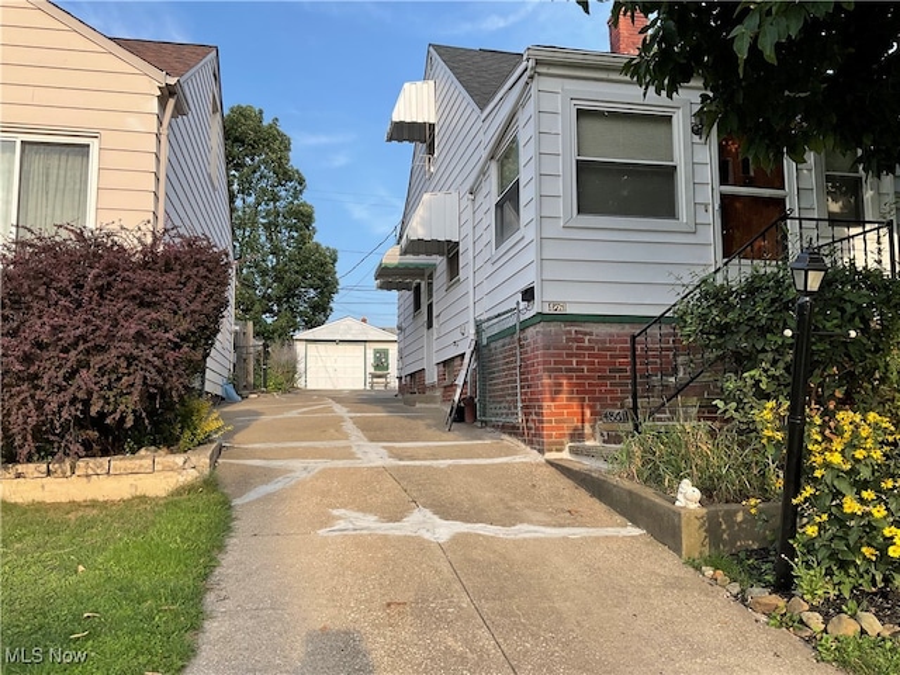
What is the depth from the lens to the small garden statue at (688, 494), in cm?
455.9
